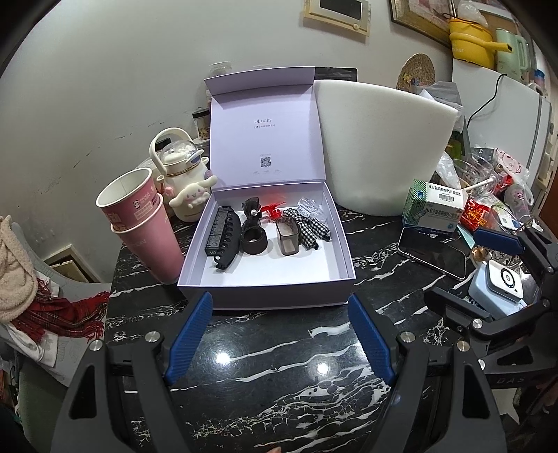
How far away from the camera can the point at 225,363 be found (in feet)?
0.736

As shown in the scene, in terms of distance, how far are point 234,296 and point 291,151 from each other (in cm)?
28.3

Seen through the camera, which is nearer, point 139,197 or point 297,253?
point 139,197

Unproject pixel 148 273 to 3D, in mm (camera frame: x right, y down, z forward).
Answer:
(-238, 69, 339)

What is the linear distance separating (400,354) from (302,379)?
18.5cm

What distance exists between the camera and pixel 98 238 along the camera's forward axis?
61.3 centimetres

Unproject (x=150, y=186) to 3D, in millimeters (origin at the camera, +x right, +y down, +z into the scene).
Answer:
(-157, -60, 226)

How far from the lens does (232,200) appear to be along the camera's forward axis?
41.7 cm

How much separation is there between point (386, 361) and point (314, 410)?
0.603 ft

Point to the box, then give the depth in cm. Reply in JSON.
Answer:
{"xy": [223, 296], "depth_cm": 25.7}

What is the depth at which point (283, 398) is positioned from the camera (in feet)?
0.624

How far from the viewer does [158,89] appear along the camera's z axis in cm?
41.6

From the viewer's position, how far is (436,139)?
0.840 ft

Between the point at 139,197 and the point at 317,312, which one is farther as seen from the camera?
the point at 317,312

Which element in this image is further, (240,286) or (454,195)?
(454,195)

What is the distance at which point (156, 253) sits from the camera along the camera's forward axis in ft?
0.866

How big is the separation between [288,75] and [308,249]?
0.349m

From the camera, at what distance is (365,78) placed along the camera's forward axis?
548mm
